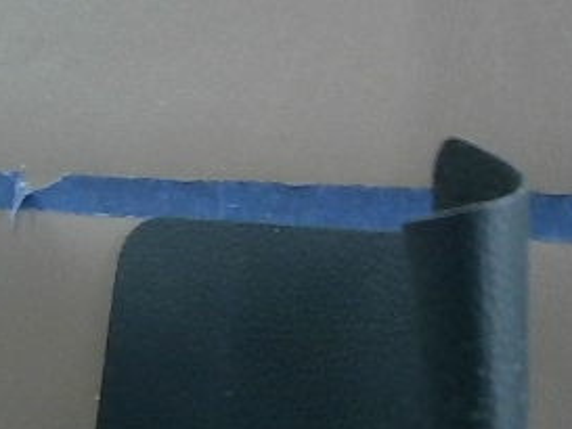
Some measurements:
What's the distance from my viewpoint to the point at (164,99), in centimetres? 24.1 centimetres.
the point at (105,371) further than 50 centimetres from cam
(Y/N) N.
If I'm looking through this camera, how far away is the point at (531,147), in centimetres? 19.7 centimetres.
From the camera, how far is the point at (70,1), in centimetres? 25.9 centimetres.
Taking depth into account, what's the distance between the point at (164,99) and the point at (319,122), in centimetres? 4.3 centimetres.
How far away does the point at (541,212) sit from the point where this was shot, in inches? 7.6 inches.
